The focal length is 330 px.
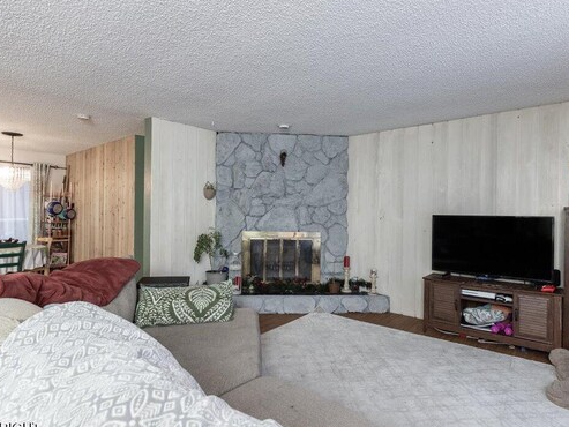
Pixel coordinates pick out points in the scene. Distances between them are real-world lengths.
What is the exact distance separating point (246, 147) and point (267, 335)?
8.05 ft

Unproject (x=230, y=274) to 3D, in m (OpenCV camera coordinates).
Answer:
(-0.73, 0.81, 4.49)

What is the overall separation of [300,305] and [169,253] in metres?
1.74

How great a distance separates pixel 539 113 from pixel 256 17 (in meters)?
3.10

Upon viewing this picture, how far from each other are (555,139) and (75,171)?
7143 millimetres

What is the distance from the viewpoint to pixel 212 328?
2.31m

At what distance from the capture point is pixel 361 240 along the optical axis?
4.62 metres

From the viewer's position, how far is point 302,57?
7.27ft

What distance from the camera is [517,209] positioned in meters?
3.46

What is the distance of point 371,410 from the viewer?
213 cm

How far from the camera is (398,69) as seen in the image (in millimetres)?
2410

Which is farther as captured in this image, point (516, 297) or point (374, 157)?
point (374, 157)

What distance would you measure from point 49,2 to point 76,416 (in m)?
1.87

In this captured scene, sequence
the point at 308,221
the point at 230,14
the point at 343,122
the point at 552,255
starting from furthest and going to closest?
the point at 308,221, the point at 343,122, the point at 552,255, the point at 230,14

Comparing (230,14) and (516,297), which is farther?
(516,297)

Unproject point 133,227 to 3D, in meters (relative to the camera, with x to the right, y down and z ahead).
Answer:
(-2.09, 0.19, 4.60)

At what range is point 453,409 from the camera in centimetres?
214

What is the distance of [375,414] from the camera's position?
2.08 metres

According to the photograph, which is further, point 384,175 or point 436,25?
point 384,175

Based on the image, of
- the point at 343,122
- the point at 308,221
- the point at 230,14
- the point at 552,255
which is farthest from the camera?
the point at 308,221

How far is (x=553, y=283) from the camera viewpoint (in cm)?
312

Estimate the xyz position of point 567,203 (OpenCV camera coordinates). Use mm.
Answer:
(2691, -97, 3174)

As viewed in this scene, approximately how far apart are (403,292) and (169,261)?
2.92 m
